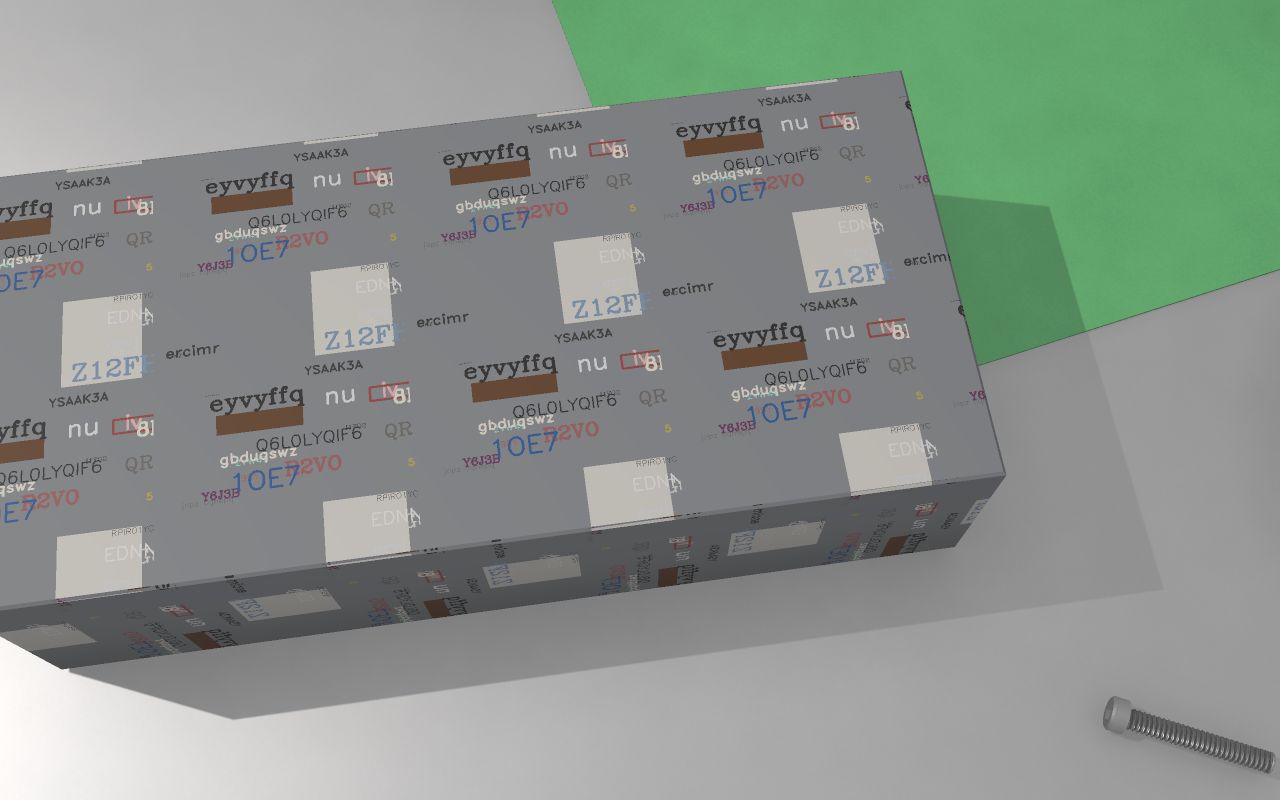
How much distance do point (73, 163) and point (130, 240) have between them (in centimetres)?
10.1

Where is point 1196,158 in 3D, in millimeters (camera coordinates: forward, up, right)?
(439, 77, 178)

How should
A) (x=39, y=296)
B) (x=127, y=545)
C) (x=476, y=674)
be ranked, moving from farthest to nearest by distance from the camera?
(x=476, y=674)
(x=39, y=296)
(x=127, y=545)

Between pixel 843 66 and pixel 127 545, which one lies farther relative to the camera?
pixel 843 66

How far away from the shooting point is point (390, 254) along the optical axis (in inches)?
14.02

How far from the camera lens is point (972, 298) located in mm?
420

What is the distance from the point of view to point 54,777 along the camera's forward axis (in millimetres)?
366

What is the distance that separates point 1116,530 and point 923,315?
9.7cm

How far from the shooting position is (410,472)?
1.092 feet

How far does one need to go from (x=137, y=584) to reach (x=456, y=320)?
0.324 feet

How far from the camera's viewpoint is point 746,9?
0.462 m

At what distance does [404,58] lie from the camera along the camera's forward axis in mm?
456

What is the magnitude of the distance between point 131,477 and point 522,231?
11.4cm

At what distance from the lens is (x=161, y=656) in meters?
0.378

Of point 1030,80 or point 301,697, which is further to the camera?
point 1030,80

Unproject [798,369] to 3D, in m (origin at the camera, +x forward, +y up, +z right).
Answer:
(0.343, 0.008, 0.040)

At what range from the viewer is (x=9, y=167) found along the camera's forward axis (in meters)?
0.439
